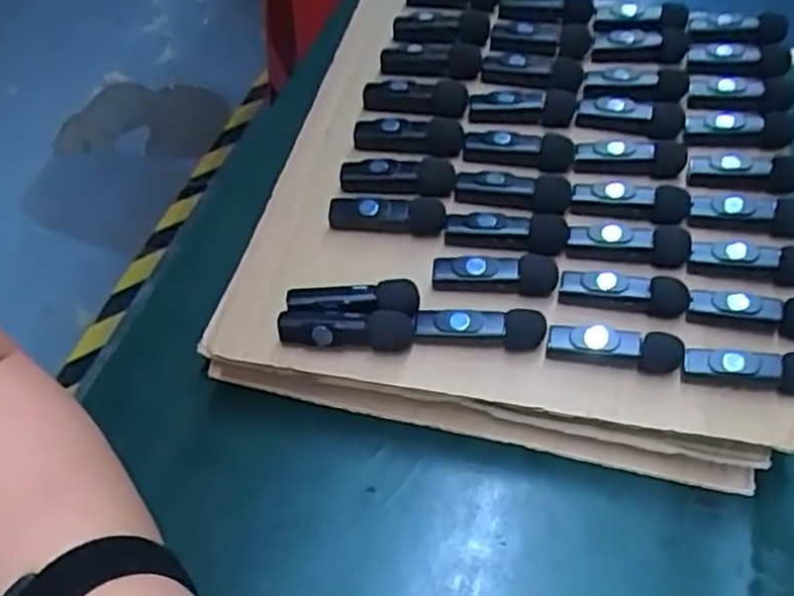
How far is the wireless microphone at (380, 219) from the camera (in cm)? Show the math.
Edge pixels: (328, 215), (447, 217)
Actual span across the line of sight ≈ 6.5 cm
Span in pixels = √((447 - 328)² + (217 - 215)²) = 119 px
Focal length ≈ 680 px
Distance from the camera = focal length · actual span / span in pixels = 680 · 6.5 / 119 = 37.1 cm
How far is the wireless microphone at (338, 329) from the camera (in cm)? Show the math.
Edge pixels: (278, 331), (414, 331)
Actual span across the line of sight ≈ 6.7 cm
Span in pixels = 414 - 278 = 136 px
Distance from the camera = focal length · actual span / span in pixels = 680 · 6.7 / 136 = 33.5 cm
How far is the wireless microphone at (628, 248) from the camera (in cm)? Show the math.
Edge pixels: (567, 238), (690, 248)
Actual span across the line of sight ≈ 6.6 cm
Span in pixels = √((690 - 567)² + (248 - 238)²) = 123 px
Distance from the camera = focal length · actual span / span in pixels = 680 · 6.6 / 123 = 36.5 cm
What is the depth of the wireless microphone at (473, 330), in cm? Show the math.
Edge pixels: (414, 330), (547, 330)
Actual span across the line of sight ≈ 6.5 cm
Span in pixels = 547 - 414 = 133 px
Distance from the camera = focal length · actual span / span in pixels = 680 · 6.5 / 133 = 33.2 cm
